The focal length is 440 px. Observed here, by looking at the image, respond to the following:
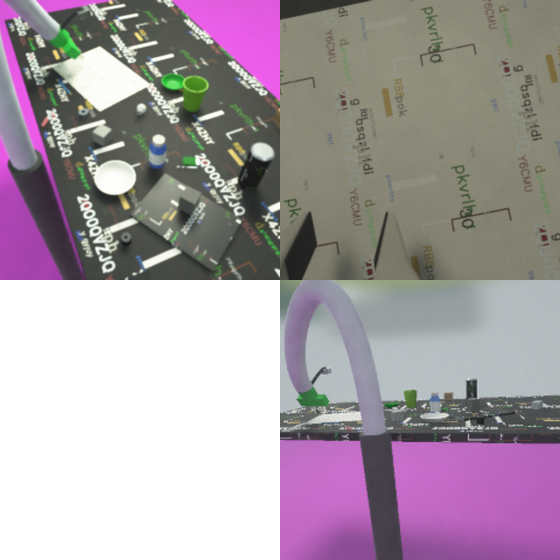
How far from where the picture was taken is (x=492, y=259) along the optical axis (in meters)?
0.19

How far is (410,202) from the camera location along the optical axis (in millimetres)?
197

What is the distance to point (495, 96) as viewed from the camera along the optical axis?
20.0 centimetres

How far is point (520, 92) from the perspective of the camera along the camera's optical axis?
19.8 centimetres

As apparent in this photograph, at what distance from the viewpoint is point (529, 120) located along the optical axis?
0.20 m

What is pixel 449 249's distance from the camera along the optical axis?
192 millimetres

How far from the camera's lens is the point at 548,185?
0.19 metres

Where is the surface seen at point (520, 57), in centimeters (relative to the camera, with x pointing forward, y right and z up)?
(20.1, 4.7, 3.8)

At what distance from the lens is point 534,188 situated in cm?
19.1

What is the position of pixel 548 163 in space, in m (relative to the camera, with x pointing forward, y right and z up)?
(0.191, 0.057, -0.011)

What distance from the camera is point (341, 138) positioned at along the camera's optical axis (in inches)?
8.14

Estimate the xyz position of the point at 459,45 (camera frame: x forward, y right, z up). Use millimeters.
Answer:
(206, 19, 45)
